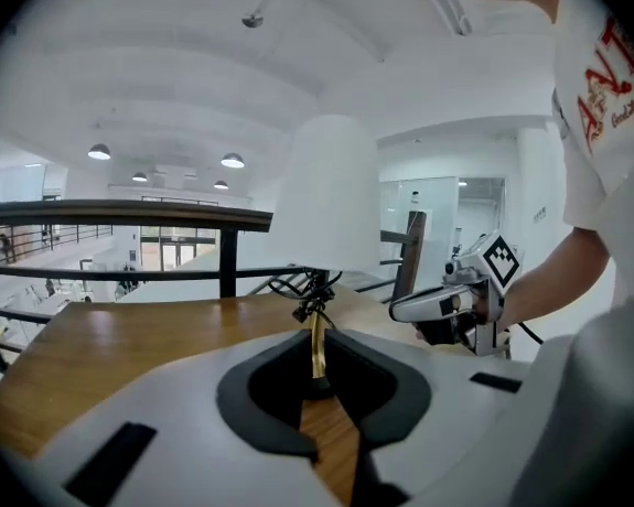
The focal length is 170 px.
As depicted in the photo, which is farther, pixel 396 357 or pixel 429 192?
pixel 429 192

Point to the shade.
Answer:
(328, 193)

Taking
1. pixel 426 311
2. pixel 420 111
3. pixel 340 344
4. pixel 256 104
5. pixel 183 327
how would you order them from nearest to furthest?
pixel 340 344 → pixel 426 311 → pixel 183 327 → pixel 420 111 → pixel 256 104

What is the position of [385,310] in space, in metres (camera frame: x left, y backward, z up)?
(-0.247, -0.561, -0.206)

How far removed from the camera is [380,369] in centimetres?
6.2

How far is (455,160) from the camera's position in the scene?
7.972ft

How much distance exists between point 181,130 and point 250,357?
545.7cm

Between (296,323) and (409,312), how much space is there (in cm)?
31.9

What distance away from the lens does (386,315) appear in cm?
52.1

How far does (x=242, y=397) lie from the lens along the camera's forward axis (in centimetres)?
4.2

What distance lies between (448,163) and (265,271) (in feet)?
12.702

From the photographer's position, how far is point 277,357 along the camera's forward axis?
0.072m

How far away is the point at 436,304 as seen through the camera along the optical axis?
0.169 meters

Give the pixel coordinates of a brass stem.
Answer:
(317, 353)

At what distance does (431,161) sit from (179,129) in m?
5.970

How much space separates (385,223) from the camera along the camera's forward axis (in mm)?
3769

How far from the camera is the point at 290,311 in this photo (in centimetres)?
48.8

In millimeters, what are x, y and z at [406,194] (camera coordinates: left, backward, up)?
(-2009, -3361, 1324)

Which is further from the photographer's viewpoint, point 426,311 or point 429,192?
point 429,192
